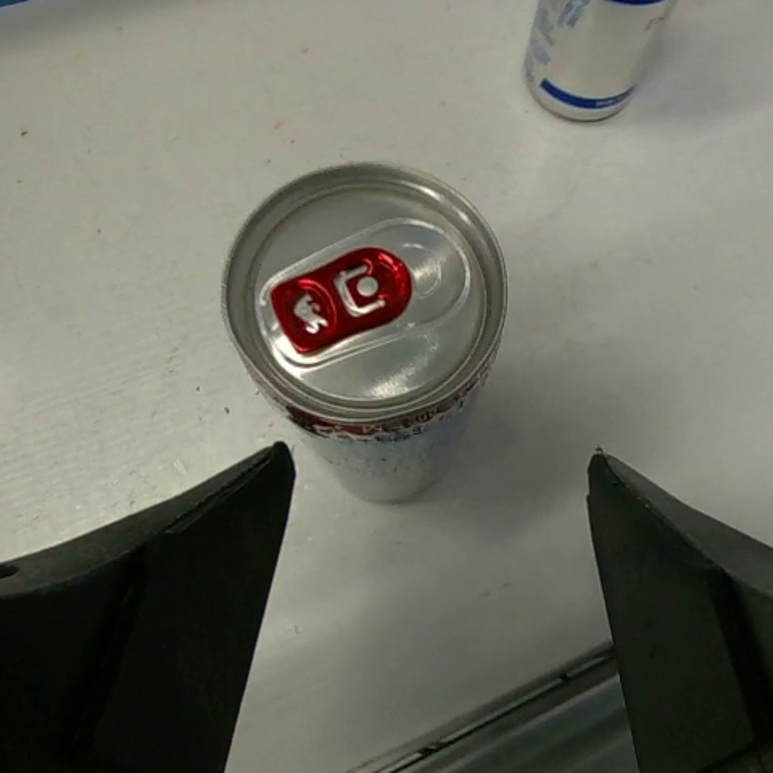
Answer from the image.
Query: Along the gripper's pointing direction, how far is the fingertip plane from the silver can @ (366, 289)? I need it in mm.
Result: 5 millimetres
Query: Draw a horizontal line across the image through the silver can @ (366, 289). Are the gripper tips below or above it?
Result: Below
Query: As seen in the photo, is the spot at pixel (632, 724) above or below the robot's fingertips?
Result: Below
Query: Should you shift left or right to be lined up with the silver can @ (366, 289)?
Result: Left
